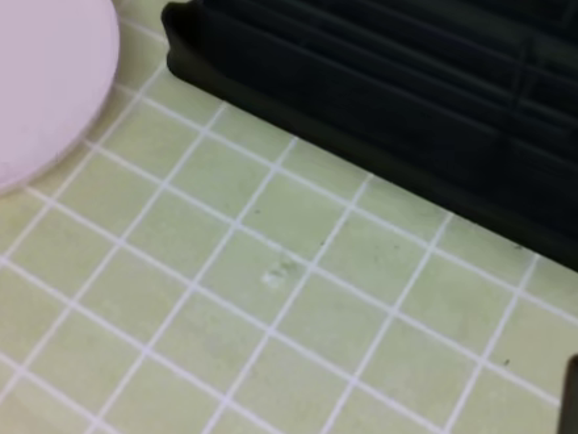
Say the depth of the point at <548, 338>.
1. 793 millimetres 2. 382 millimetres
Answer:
2
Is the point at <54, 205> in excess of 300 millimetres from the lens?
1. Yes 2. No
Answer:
1
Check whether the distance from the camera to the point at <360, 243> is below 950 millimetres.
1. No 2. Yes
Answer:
2
